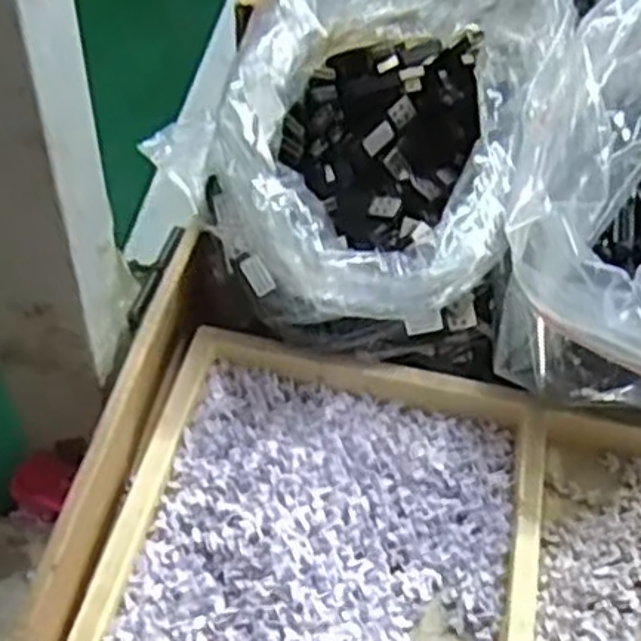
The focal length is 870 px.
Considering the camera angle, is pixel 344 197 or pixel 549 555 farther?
pixel 344 197

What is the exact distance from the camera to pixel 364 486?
0.366m

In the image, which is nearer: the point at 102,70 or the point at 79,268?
the point at 79,268

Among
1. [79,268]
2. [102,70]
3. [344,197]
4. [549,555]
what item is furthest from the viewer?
[102,70]

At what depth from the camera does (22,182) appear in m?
0.292

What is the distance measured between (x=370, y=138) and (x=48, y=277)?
0.222 m

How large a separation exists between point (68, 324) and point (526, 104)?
0.218m

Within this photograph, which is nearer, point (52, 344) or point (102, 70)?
point (52, 344)

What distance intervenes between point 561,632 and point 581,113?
0.214 meters

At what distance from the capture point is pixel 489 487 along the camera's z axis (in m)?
0.375

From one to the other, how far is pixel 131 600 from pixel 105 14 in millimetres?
561

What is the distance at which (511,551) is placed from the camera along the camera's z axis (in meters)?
0.349

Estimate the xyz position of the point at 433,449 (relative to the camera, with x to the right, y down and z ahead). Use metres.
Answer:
(0.051, 0.059, 0.388)

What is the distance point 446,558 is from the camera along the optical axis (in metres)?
0.351

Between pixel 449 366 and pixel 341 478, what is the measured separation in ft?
0.277

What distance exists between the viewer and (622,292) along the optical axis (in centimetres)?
33.6

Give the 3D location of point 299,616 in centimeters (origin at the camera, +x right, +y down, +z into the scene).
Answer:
(-0.8, 10.9, 31.0)

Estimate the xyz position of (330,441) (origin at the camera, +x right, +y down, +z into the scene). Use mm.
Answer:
(5, 53, 371)

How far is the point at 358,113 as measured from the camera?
0.488 meters

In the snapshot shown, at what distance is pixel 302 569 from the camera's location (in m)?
0.324

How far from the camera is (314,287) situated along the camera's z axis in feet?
1.174

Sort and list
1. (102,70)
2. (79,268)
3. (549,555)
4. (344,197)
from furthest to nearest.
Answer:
(102,70) > (344,197) > (549,555) > (79,268)

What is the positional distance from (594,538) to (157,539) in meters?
0.187
